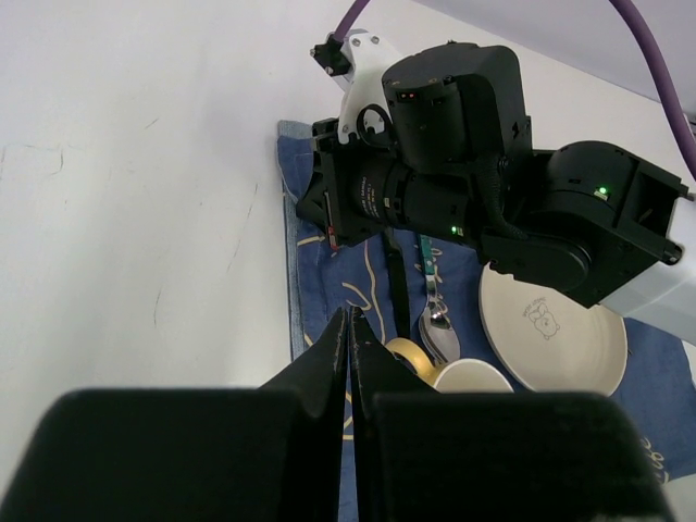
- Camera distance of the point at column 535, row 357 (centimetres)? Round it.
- 46 centimetres
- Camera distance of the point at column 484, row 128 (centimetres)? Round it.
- 21 centimetres
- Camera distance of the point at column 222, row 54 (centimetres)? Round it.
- 46 centimetres
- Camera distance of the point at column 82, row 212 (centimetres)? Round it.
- 35 centimetres
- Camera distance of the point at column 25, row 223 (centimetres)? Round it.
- 33 centimetres
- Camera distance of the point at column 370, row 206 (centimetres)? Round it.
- 31 centimetres
